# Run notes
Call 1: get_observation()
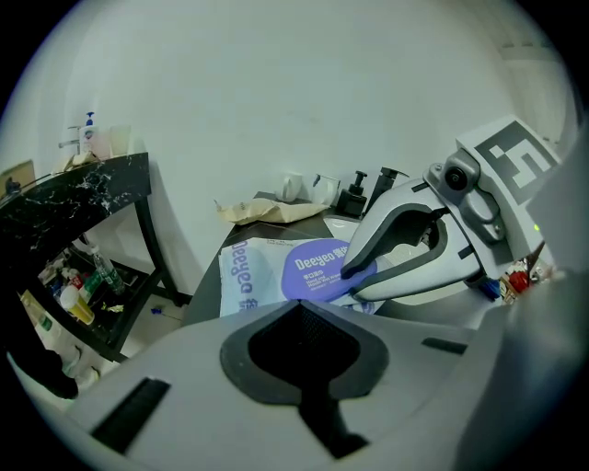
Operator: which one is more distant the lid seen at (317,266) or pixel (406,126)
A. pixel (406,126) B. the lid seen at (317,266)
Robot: A
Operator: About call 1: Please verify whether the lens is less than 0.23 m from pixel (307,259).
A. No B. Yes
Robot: B
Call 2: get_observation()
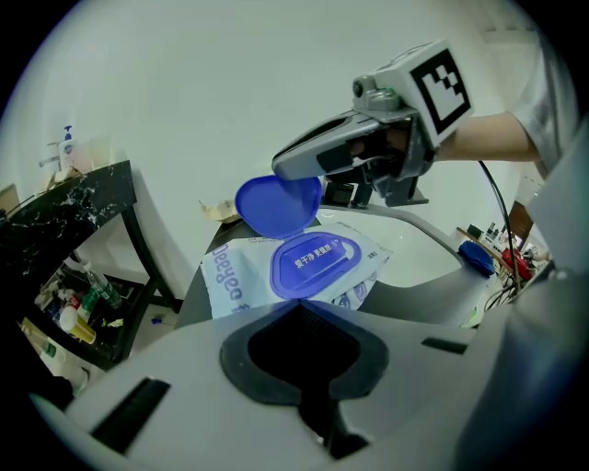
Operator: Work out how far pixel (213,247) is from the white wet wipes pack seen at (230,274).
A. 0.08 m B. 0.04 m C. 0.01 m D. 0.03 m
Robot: A
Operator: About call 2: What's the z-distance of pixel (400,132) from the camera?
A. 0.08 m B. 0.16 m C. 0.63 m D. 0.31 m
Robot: A
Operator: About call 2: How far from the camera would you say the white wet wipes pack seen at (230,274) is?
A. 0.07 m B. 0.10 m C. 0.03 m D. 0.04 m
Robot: B
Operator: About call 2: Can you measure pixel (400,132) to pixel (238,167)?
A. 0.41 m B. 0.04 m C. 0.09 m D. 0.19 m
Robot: A
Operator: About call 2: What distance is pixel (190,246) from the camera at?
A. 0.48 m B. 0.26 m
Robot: A
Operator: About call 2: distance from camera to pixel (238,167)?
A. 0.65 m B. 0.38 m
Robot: B
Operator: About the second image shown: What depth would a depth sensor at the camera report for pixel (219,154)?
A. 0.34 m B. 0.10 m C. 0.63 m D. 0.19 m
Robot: A
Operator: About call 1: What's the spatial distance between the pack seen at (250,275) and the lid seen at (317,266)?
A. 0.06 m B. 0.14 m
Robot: A
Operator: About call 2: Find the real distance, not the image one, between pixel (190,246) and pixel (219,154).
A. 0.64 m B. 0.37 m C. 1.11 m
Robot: B
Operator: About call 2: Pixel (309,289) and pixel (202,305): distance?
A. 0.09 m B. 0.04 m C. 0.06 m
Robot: A
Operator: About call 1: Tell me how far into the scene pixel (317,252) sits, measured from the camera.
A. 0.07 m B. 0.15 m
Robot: B
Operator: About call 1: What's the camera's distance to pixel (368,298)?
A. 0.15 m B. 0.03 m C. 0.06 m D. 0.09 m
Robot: D
